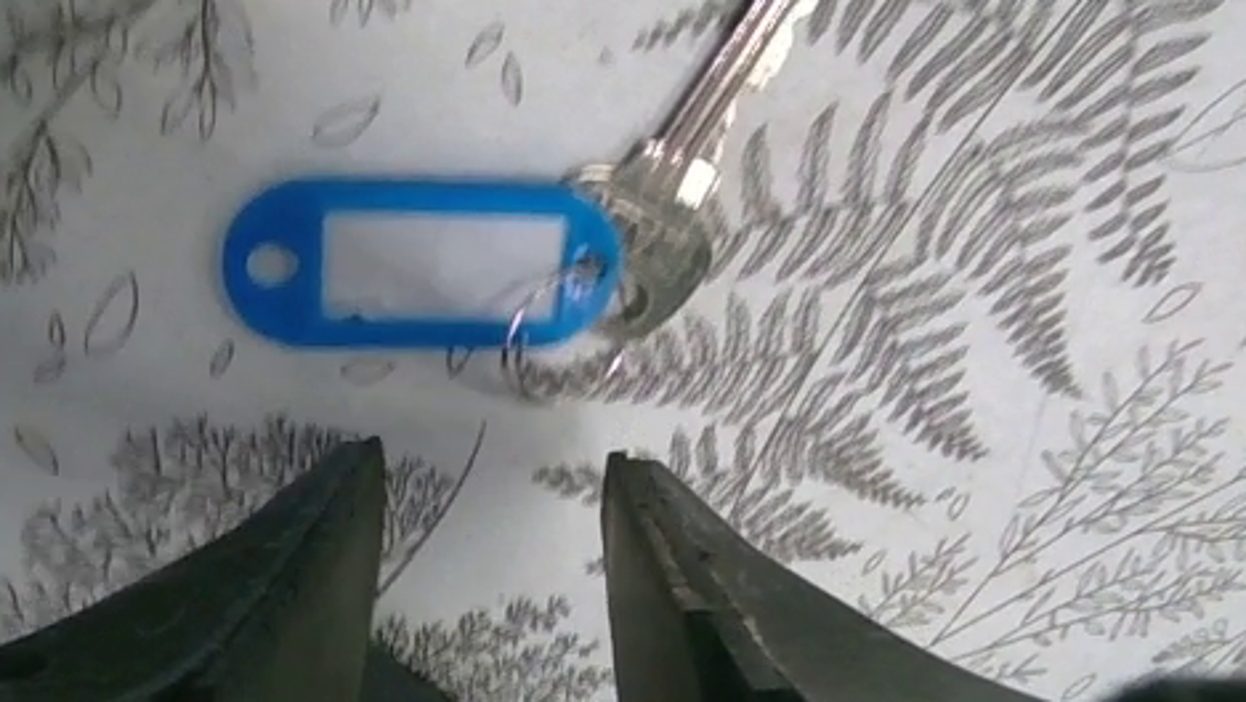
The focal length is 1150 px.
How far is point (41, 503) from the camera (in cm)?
14.5
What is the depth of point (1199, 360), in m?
0.19
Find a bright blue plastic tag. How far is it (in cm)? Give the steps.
Position in the image: (375, 261)
Opposite edges: (224, 264), (617, 264)
Size in the image = 617 - 224 = 393 px
True size ≈ 4.9 cm
Depth = focal length · true size / size in the image = 1150 · 4.9 / 393 = 14.3 cm
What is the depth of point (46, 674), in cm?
7.5
